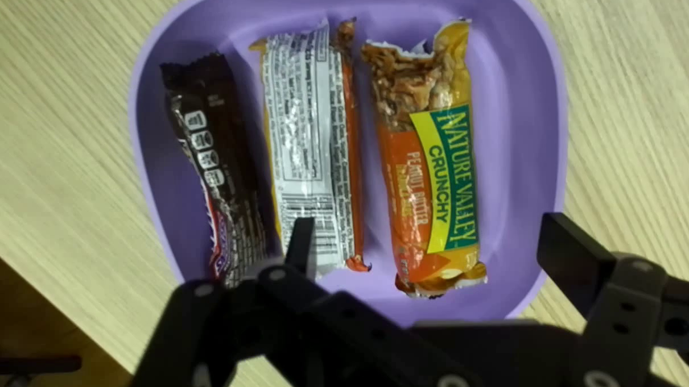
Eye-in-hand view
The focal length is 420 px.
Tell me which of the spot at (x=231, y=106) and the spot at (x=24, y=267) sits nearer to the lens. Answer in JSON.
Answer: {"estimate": "spot at (x=231, y=106)"}
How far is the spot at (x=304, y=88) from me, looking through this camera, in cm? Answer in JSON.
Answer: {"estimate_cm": 16.7}
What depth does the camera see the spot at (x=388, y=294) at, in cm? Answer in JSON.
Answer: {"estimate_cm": 23.7}
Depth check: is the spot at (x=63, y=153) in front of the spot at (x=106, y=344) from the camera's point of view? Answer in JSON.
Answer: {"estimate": true}
